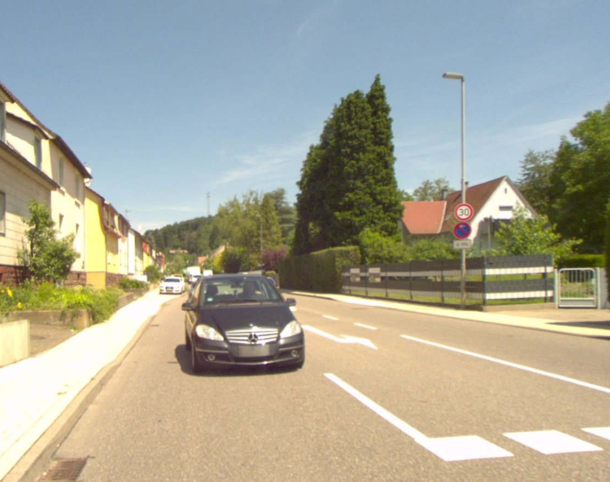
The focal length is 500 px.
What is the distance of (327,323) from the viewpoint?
16002mm

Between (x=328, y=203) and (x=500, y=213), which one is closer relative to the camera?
(x=328, y=203)

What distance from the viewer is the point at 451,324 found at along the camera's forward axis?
15.4 m

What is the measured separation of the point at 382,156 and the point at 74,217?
20.7 m

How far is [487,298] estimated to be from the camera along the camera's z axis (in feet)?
58.6

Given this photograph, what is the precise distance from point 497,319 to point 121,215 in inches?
1404

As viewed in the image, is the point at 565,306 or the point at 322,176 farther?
the point at 322,176

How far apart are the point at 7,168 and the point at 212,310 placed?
10431 millimetres

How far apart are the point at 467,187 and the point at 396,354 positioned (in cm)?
4518

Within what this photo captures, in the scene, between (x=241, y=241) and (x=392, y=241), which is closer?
(x=392, y=241)

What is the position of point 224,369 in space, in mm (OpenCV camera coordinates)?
(-1466, 2244, 8421)

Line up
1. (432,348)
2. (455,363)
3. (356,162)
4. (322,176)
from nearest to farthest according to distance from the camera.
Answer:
(455,363)
(432,348)
(356,162)
(322,176)

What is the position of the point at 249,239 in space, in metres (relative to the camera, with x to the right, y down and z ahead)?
(-9.31, -0.24, 76.41)

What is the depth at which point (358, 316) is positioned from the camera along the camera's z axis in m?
18.2

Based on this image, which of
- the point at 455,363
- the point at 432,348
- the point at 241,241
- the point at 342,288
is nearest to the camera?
the point at 455,363

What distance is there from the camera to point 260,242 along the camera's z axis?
224 ft

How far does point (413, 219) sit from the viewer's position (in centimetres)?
5174

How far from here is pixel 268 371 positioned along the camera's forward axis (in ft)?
27.5

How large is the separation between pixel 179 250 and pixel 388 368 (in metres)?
61.3

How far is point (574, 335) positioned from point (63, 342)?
11632 millimetres

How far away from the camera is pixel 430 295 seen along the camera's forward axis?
21184 mm

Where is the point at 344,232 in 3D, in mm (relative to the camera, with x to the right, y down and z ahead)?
(2128, -463, 34967)

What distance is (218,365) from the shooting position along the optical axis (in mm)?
7771
